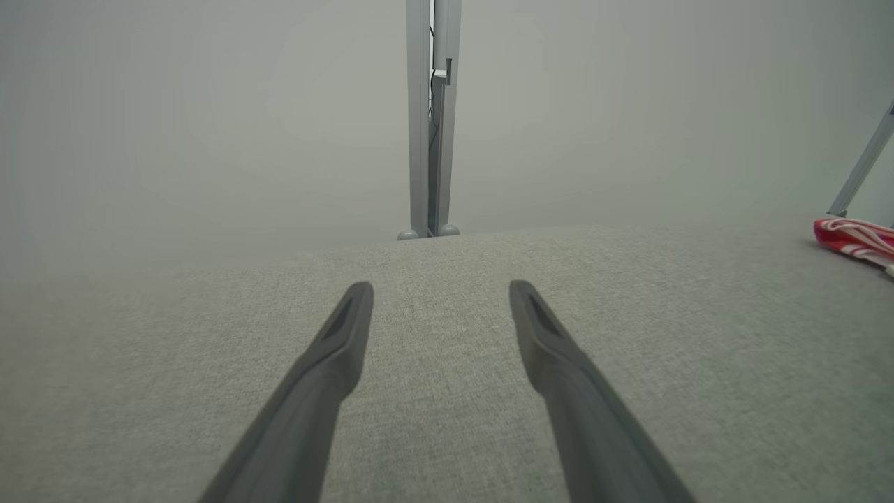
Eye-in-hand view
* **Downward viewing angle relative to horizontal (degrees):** 26°
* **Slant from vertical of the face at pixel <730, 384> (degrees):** 90°
